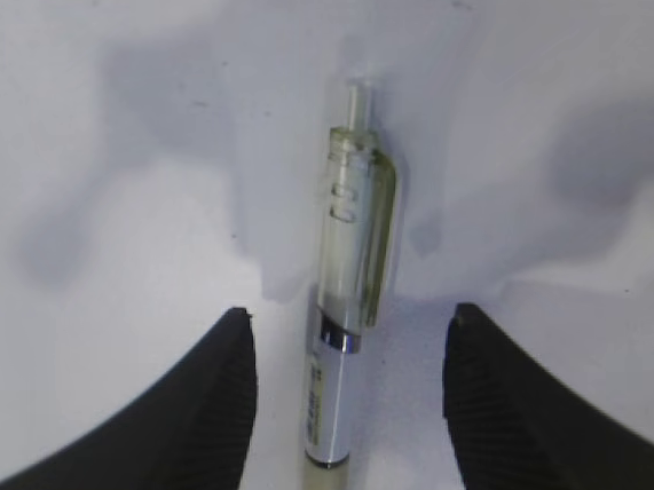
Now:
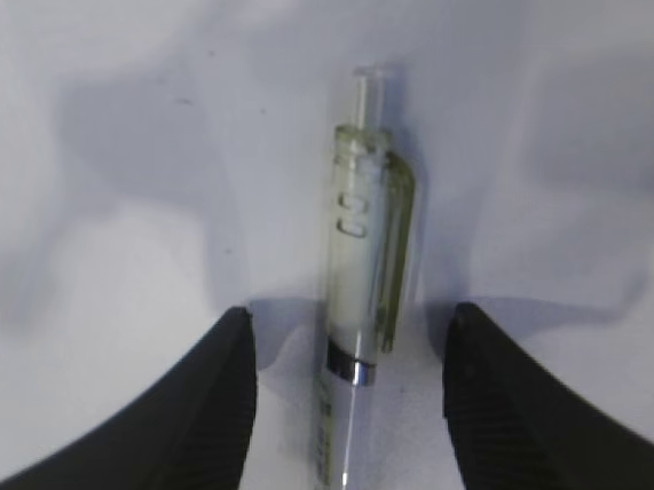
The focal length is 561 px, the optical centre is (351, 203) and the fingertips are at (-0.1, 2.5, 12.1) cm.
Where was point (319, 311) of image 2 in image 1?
[312, 287]
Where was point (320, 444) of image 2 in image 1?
[310, 407]
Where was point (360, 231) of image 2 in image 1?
[349, 217]
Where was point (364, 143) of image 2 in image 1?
[354, 142]
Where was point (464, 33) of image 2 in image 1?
[440, 51]
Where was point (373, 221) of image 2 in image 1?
[361, 209]
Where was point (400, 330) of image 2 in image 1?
[382, 306]
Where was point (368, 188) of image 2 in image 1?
[357, 180]
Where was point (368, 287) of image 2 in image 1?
[355, 267]
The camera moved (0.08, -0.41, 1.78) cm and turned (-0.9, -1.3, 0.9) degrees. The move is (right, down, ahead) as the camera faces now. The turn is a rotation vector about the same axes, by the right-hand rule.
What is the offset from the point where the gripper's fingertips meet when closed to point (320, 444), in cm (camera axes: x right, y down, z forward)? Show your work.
Same point in image 1: (310, 407)
Lens distortion: small
Corrected for the turn = (310, 407) rotated by (0.9, 1.3, -0.9) degrees = (326, 397)
Shift in y = 397 − 444 = -47 px
Pixels from centre = 397 − 203 = 194 px
Depth = (focal length × move down − pixels from centre × move ahead) ÷ shift = (561 × (-0.41) − 194 × 1.78) ÷ (-47) = (-230.01 − 345.32) ÷ (-47) = -575.33 ÷ (-47) = 12.2 cm
Right of the camera = (x − centre x) × depth ÷ focal length = (320 − 351) × 12.2 ÷ 561 = -0.7 cm
Down from the camera = (y − centre y) × depth ÷ focal length = (444 − 203) × 12.2 ÷ 561 = 5.2 cm
From the fingertips = (right, down, depth) − fingertips = (-0.7, 5.2, 12.2) − (-0.1, 2.5, 12.1) = (-0.6, 2.7, 0.1) cm
Is that point where the fingertips would close? no
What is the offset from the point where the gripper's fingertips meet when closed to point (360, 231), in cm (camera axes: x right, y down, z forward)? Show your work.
Same point in image 1: (349, 217)
Lens distortion: small
Corrected for the turn = (349, 217) rotated by (0.9, 1.3, -0.9) degrees = (362, 208)
Shift in y = 208 − 231 = -23 px
Pixels from centre = 208 − 203 = 5 px
Depth = (focal length × move down − pixels from centre × move ahead) ÷ shift = (561 × (-0.41) − 5 × 1.78) ÷ (-23) = (-230.01 − 8.9) ÷ (-23) = -238.91 ÷ (-23) = 10.4 cm
Right of the camera = (x − centre x) × depth ÷ focal length = (360 − 351) × 10.4 ÷ 561 = 0.2 cm
Down from the camera = (y − centre y) × depth ÷ focal length = (231 − 203) × 10.4 ÷ 561 = 0.5 cm
From the fingertips = (right, down, depth) − fingertips = (0.2, 0.5, 10.4) − (-0.1, 2.5, 12.1) = (0.3, -2.0, -1.7) cm
Is that point where the fingertips would close? no
